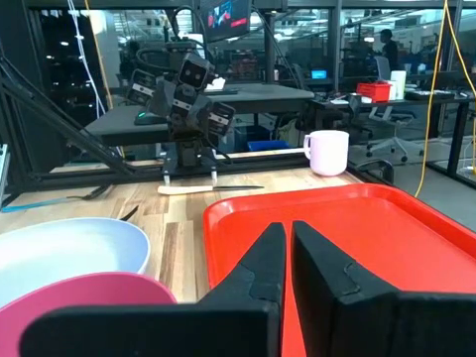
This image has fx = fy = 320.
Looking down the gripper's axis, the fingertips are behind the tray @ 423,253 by 27.1 centimetres.
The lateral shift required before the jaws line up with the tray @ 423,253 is 21.5 centimetres right.
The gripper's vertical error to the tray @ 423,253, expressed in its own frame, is 18.8 centimetres down.
